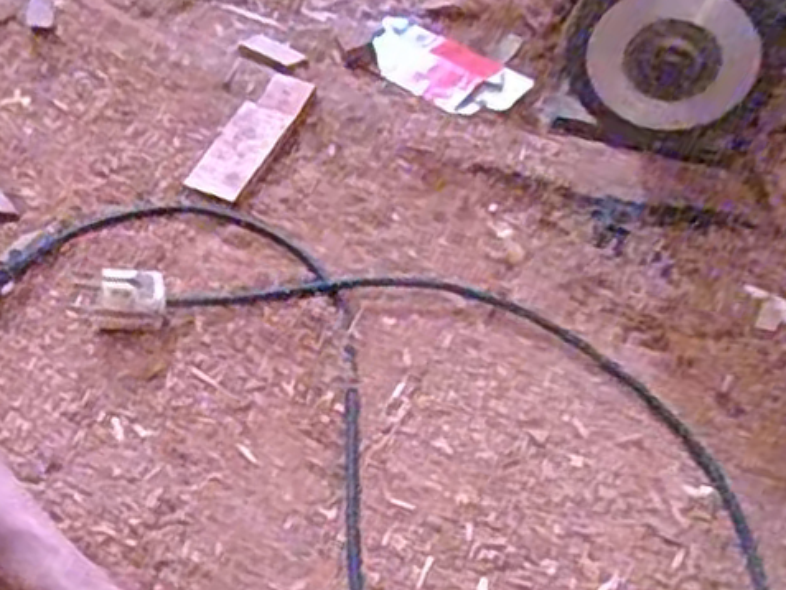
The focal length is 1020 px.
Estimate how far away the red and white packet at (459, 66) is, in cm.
77.4
